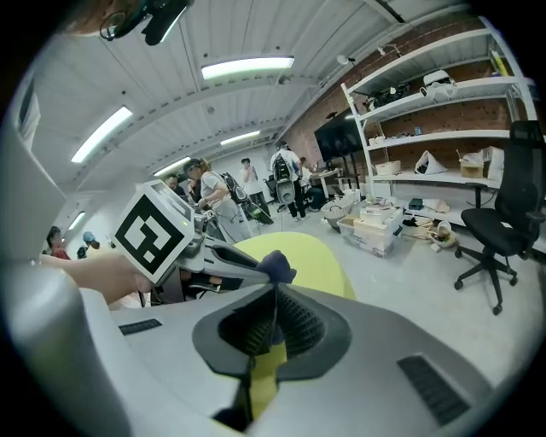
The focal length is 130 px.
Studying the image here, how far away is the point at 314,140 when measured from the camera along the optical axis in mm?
3428

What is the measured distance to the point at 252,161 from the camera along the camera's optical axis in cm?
538.5

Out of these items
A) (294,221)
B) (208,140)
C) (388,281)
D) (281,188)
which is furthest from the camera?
(208,140)

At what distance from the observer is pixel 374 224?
1006 mm

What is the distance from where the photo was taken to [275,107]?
10.178 ft

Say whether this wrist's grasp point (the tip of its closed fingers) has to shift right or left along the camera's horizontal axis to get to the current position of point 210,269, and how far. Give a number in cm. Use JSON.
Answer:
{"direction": "left", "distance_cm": 6.5}

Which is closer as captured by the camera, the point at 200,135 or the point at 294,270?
the point at 294,270

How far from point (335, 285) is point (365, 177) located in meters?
3.003

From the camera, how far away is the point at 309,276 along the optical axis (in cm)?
30.1

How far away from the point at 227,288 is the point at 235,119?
4369mm

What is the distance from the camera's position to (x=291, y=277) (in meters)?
0.198

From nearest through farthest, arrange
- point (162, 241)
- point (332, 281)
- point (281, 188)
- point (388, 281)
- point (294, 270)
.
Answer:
point (162, 241), point (294, 270), point (332, 281), point (388, 281), point (281, 188)

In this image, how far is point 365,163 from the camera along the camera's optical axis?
7.336ft

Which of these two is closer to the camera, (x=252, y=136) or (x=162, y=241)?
(x=162, y=241)

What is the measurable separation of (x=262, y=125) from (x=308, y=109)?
5.653ft

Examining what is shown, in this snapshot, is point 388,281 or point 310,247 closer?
point 310,247

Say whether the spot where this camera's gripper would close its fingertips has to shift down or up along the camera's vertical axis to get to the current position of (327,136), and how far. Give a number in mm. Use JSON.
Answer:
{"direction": "up", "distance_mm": 1875}

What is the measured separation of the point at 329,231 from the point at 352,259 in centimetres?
72.6

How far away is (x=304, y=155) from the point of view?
13.856 feet

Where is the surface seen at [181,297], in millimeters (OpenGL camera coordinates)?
(-101, -82, -107)

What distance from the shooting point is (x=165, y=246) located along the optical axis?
93mm

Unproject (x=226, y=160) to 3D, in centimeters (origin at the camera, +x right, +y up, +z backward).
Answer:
(-210.2, 254.1, -498.2)

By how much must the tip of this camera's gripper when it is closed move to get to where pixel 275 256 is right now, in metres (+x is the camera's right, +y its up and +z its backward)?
(0.007, -0.004, -0.094)

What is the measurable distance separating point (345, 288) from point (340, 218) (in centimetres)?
150.2

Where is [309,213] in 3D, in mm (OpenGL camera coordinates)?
(773, 160, -2939)

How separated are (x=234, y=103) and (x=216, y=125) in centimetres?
91.9

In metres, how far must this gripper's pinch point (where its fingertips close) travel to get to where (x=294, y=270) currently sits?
0.112
